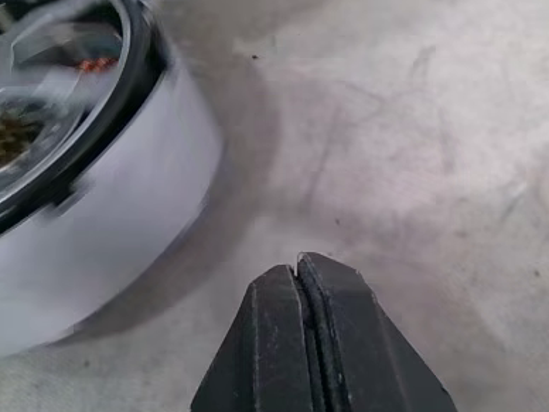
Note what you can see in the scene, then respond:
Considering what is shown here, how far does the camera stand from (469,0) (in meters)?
0.16

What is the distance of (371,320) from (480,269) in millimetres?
52

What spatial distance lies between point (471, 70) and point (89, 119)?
0.10 m

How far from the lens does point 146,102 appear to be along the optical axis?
115 millimetres

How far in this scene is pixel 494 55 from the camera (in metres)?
0.15

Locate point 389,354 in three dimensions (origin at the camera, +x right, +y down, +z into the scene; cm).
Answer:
(1.4, 1.8, 6.8)

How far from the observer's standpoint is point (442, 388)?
6.7 cm

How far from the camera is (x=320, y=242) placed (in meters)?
0.13

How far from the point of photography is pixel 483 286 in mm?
113

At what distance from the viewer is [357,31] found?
16.7cm

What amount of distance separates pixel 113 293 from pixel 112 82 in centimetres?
4.4

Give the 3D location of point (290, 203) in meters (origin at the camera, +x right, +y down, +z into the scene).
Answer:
(0.004, -0.001, 0.137)

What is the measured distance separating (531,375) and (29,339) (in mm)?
99

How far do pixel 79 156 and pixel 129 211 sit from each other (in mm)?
15

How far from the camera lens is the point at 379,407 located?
6.1 centimetres

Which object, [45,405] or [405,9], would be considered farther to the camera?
[405,9]

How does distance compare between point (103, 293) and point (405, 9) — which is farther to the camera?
point (405, 9)

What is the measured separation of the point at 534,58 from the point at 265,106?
0.07 metres

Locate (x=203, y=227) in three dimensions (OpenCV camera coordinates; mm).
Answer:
(-18, 5, 139)

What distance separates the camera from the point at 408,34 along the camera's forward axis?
0.530 feet
